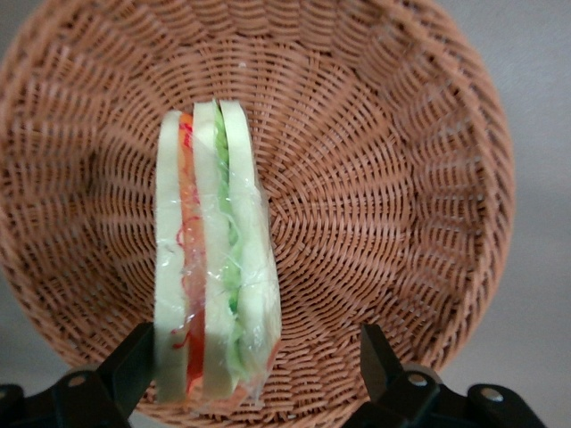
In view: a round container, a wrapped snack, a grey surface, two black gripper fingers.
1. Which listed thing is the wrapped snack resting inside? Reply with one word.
Container
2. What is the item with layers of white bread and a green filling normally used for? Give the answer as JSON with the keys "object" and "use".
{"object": "sandwich", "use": "eating"}
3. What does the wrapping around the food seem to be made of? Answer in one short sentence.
It seems to be made of clear plastic film.
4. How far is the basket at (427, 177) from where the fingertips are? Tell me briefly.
Measured at the fingertips, my distance to the basket at (427, 177) is 13 centimeters.
